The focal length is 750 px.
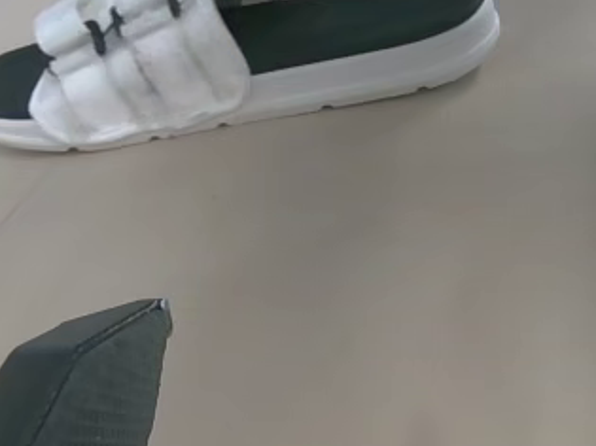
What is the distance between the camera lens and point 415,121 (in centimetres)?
30.9

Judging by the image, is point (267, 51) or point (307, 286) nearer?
point (307, 286)

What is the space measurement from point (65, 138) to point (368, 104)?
0.436ft

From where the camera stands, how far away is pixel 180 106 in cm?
32.7

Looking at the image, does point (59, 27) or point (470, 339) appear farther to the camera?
point (59, 27)

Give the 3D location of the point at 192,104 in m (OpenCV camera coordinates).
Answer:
(-0.044, -0.050, 0.327)

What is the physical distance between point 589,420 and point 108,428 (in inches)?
5.13

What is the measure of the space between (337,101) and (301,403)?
16.5 centimetres

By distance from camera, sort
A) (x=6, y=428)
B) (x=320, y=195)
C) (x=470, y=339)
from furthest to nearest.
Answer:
(x=320, y=195) → (x=470, y=339) → (x=6, y=428)

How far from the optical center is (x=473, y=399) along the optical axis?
7.23 inches

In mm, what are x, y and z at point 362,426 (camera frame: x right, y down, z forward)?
(16, 51, 184)

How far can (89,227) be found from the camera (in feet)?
0.978

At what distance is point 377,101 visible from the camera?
33.3 centimetres

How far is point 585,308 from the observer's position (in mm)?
199

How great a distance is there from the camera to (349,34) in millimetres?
318

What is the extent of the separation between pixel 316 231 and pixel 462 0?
0.131 meters

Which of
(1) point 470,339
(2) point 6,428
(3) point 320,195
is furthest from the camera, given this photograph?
(3) point 320,195

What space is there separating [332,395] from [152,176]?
160 millimetres

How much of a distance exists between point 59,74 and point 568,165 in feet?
0.694

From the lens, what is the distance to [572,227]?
0.227 m

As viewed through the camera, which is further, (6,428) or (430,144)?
(430,144)

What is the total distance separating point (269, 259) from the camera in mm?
253

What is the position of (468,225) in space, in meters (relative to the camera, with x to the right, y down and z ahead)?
(0.056, 0.001, 0.241)
